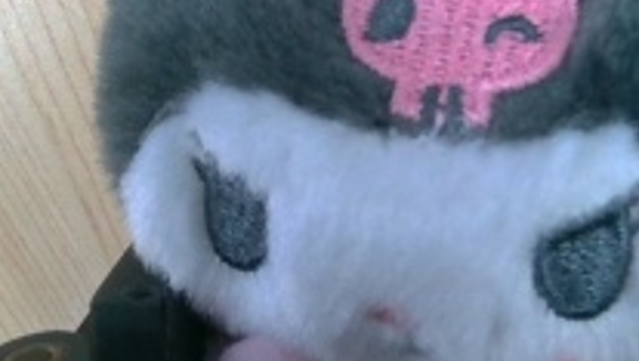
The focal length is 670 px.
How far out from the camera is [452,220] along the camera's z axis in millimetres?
61

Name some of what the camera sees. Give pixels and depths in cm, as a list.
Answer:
- plush toy (424,223): 6.2 cm

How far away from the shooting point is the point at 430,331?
66 mm

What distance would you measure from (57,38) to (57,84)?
0.45 inches

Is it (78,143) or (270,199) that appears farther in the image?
(78,143)

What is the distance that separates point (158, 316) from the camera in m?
0.072

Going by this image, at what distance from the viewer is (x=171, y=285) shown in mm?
75

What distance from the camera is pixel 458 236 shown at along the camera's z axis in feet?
0.203

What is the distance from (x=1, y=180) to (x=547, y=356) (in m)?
0.152

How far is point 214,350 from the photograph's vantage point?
0.078m

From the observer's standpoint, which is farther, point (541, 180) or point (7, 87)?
point (7, 87)

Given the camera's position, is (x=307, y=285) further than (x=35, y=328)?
No

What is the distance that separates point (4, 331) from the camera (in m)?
0.183

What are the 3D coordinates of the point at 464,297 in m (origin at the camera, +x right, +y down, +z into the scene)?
(0.014, 0.011, 0.064)

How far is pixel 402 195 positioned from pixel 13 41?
14.0 cm

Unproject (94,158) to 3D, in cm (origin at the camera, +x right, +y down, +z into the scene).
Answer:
(-5.7, -0.5, 17.3)

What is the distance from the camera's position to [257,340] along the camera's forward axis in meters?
0.073
